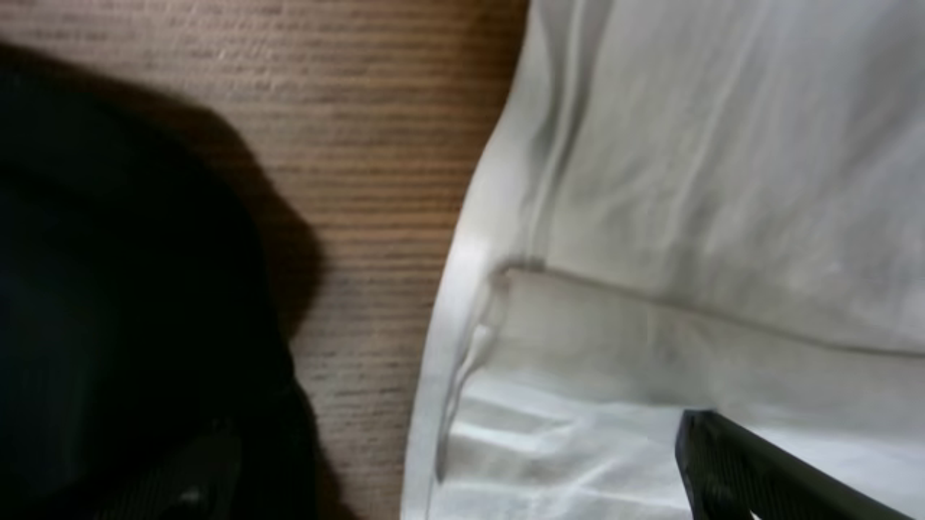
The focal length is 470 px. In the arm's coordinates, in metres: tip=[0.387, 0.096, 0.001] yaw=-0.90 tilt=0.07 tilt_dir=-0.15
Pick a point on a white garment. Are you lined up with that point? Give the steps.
White garment: pixel (698, 188)
Going straight down, the gripper lands at: (460, 418)
Gap right in the picture ≈ 0.045 m
Gap up in the picture ≈ 0.047 m
Picture right, in the arm's axes = (cos(yaw), sin(yaw)) = (cos(-0.90), sin(-0.90)) = (0.622, -0.783)
Picture up, in the arm's axes = (-sin(yaw), cos(yaw)) = (0.783, 0.622)
Move = gap right * picture right + gap up * picture up = 0.045 * (0.622, -0.783) + 0.047 * (0.783, 0.622) = (0.065, -0.006) m
Goal = tip + move = (0.387, 0.096) + (0.065, -0.006) = (0.452, 0.090) m
Distance to move = sqrt(0.065^2 + (-0.006)^2) = 0.065 m
Lined up (within 0.02 m)? 0.065 >= 0.02, so no
